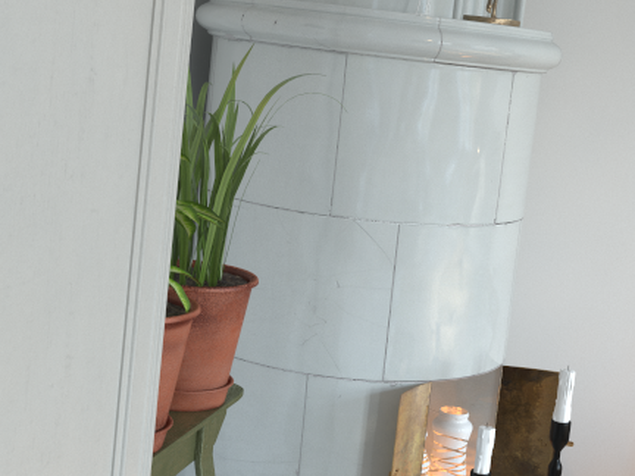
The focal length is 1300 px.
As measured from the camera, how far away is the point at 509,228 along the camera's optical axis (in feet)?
8.76

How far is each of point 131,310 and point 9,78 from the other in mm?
239

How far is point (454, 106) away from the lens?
2.49 metres

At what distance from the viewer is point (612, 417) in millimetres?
3177

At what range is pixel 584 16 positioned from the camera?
3.07 metres

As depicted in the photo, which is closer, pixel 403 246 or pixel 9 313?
pixel 9 313

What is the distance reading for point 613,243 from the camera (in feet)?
10.2

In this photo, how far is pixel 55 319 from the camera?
79 cm

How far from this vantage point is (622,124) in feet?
10.1

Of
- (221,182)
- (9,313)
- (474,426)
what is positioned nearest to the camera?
(9,313)

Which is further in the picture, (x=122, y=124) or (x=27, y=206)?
(x=122, y=124)

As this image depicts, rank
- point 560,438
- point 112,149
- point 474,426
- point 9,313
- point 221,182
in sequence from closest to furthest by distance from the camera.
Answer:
point 9,313, point 112,149, point 221,182, point 560,438, point 474,426

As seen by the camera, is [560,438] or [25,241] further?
[560,438]

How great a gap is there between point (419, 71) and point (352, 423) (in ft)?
2.30

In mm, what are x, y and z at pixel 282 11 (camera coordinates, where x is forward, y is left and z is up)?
(2476, 65, 431)

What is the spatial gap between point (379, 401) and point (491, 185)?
481 mm

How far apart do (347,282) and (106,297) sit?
66.1 inches

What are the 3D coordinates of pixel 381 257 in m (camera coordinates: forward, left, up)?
(2.51, -0.12, -0.04)

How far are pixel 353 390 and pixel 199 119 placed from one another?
3.20 ft

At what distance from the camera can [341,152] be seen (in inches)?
97.9

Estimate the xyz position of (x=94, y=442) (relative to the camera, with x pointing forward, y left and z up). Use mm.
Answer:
(870, 144, -134)

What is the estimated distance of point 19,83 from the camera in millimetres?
704

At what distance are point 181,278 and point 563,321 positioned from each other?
5.35 feet
